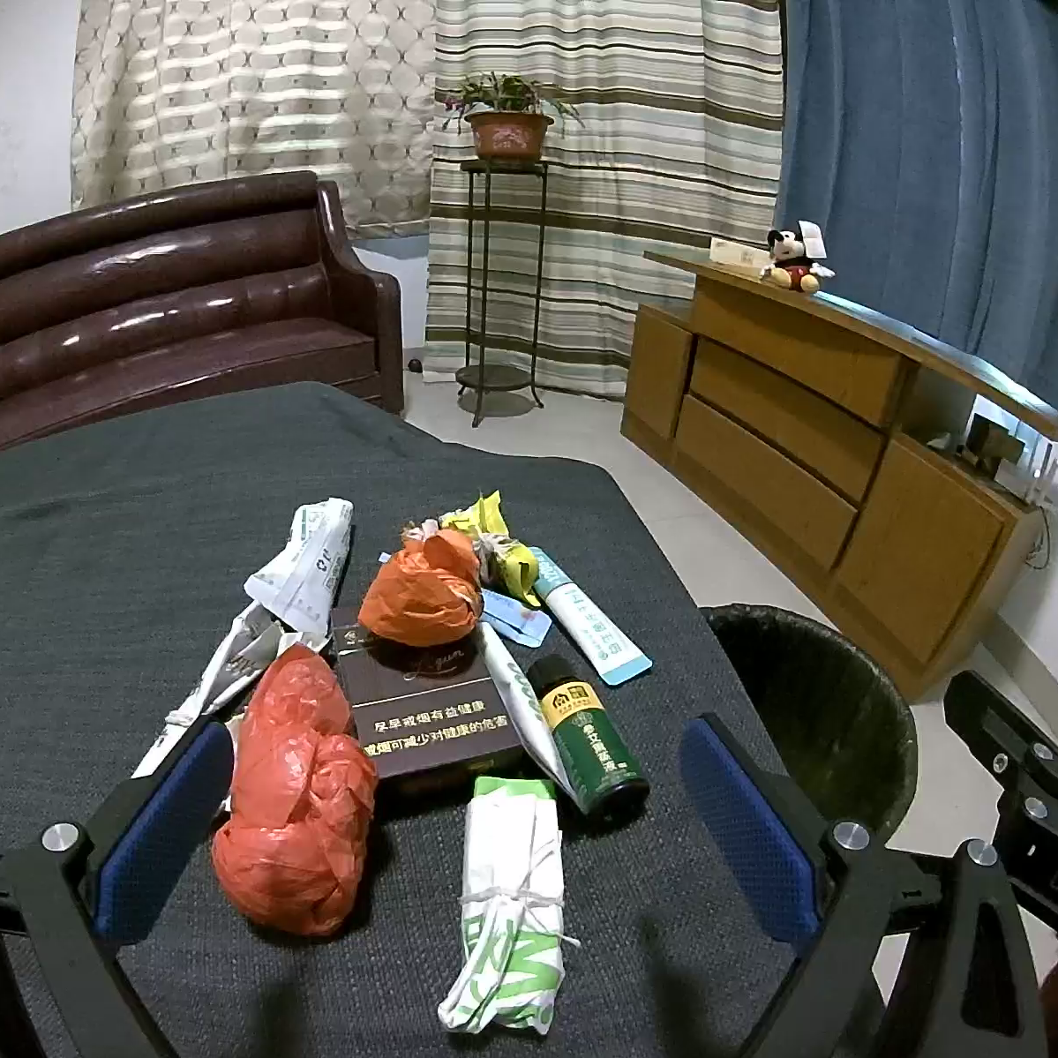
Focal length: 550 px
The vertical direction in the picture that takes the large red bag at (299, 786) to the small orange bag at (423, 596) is up.
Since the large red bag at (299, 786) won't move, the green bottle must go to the left in the image to meet it.
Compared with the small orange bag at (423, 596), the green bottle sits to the right in the photo.
